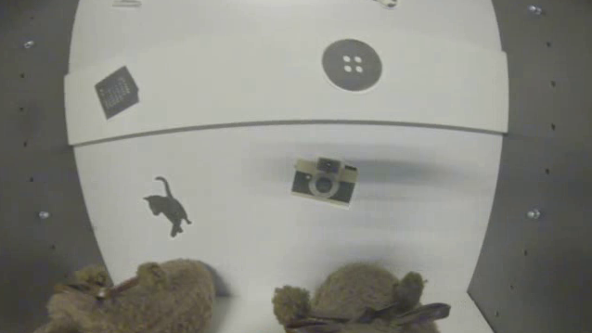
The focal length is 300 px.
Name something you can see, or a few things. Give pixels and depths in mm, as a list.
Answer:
- back panel (286, 24): 177 mm

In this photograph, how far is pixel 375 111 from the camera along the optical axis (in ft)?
0.609

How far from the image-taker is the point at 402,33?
172 millimetres

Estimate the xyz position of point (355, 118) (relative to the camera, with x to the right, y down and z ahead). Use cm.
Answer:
(3.8, -3.6, 18.7)

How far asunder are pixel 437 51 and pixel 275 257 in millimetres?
208

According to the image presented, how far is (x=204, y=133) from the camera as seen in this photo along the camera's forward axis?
0.195 meters

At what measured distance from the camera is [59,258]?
6.81 inches

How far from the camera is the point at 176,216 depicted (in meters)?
0.210

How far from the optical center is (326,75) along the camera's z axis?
7.19 inches

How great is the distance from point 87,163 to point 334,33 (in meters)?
0.216

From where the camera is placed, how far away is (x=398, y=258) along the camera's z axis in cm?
20.8

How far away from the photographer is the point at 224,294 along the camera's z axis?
224mm

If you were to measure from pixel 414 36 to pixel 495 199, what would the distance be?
0.484 ft

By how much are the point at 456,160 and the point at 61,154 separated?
0.301m

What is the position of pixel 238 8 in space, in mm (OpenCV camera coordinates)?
(-38, -128, 175)
